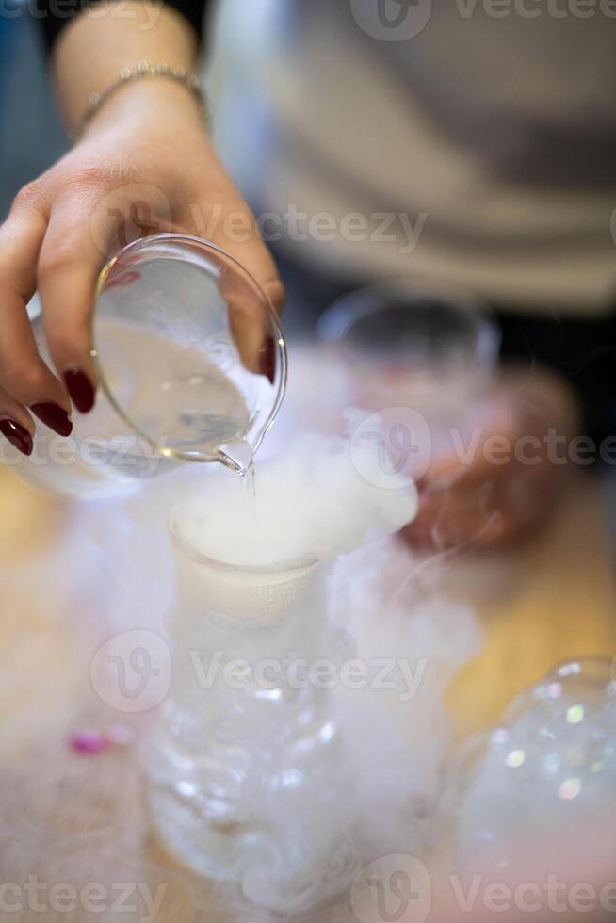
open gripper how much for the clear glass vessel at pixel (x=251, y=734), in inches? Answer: 2.8 inches
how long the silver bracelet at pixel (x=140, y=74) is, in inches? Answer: 2.3 inches
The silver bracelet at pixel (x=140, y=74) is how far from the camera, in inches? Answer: 21.4 inches
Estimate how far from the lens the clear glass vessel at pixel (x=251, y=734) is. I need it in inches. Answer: 19.7 inches
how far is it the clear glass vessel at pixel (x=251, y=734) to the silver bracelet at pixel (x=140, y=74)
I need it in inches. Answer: 10.7 inches
